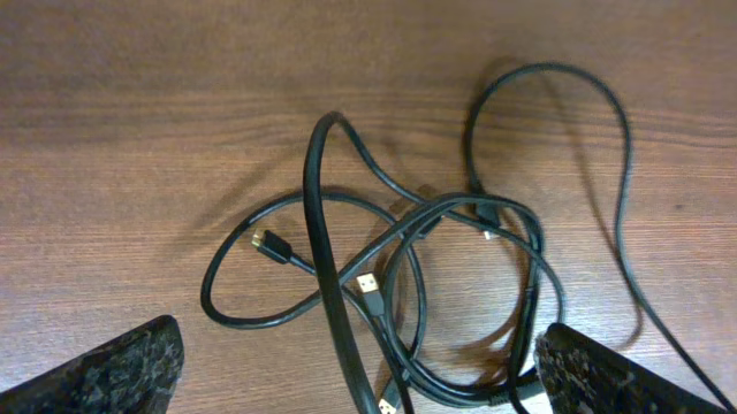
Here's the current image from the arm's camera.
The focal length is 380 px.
In this image, the depth of the point at (559, 344) is roughly 3.5 inches.
In this image, the depth of the point at (99, 155) is roughly 9.1 inches.
In this image, the depth of the point at (390, 330) is roughly 10.0 inches.
In this image, the depth of the point at (491, 314) is roughly 11.1 inches.
In this image, the depth of the point at (719, 270) is roughly 13.0 inches.
In this image, the depth of the point at (215, 377) is roughly 9.5 inches.
The straight-line distance between the point at (476, 393) and the point at (215, 377) is 7.2 inches.
